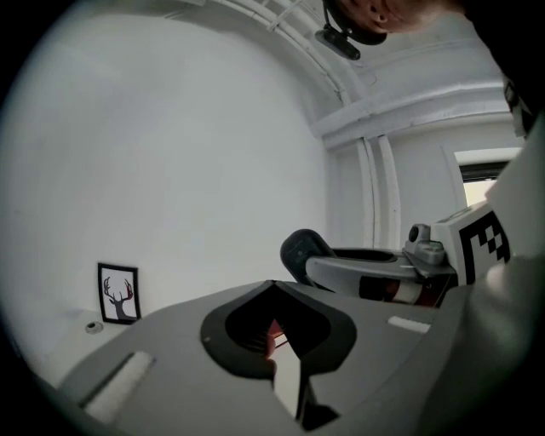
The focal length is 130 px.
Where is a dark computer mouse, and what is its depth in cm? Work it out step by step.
Location: (302, 253)
Edges: (290, 274), (325, 242)
Apparent size = √((325 − 290)² + (274 − 242)²) = 47 px
Actual size ≈ 5.6 cm
Depth = focal length × actual size / apparent size = 130 × 5.6 / 47 = 15.5 cm
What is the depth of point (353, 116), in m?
0.727
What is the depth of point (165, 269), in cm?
36.7
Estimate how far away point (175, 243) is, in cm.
40.0
